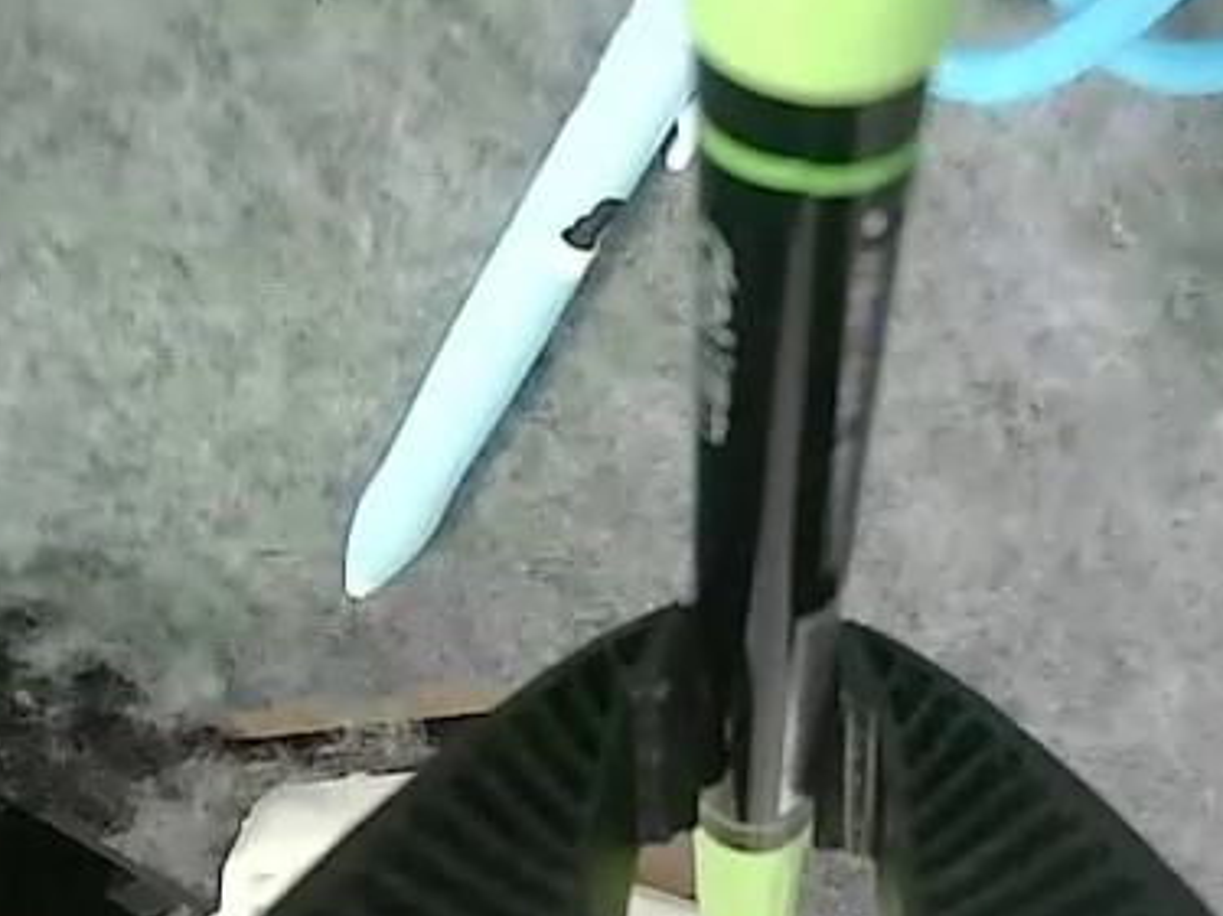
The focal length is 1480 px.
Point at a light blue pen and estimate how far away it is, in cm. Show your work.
Pixel: (614, 135)
Edges: (490, 261), (564, 302)
Size in pixels = √((564 − 490)² + (302 − 261)²) = 85 px
Physical size ≈ 1.0 cm
Depth = focal length × physical size ÷ size in pixels = 1480 × 1.0 ÷ 85 = 17.4 cm
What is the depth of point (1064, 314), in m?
0.191
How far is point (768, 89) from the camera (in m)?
0.076
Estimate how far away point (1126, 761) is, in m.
0.235
